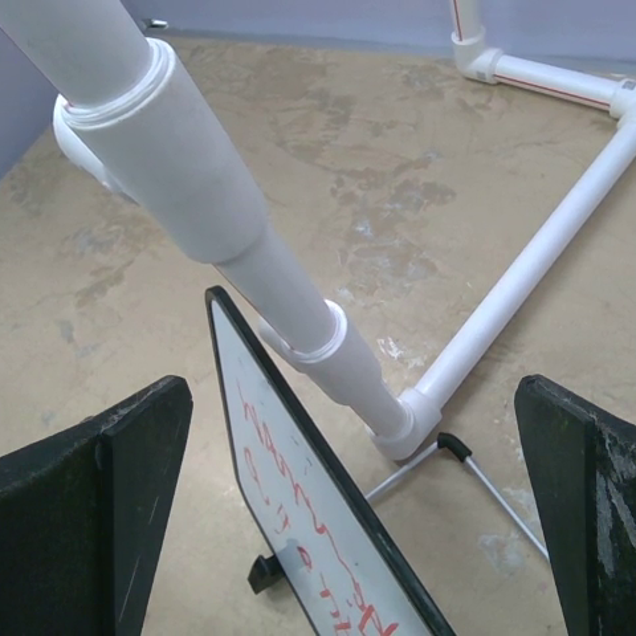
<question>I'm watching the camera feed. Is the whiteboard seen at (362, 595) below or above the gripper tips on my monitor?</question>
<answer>Below.</answer>
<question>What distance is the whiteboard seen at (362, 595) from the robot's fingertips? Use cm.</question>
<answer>Roughly 11.6 centimeters.</answer>
